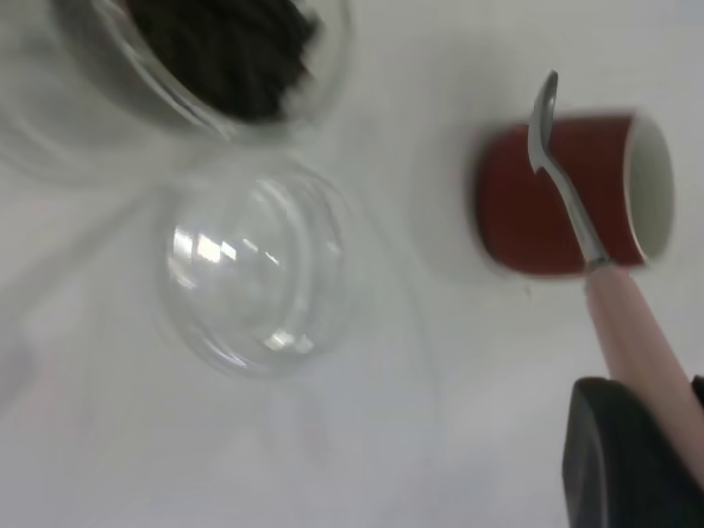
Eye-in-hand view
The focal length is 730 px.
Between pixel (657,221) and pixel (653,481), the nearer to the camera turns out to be pixel (653,481).
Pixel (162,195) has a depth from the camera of 0.264 m.
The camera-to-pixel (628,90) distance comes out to 0.598 m.
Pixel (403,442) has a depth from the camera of 0.365 m.
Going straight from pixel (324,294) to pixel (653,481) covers 0.238 m.
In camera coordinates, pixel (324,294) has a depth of 0.324 m.
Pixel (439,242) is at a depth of 0.391 m.
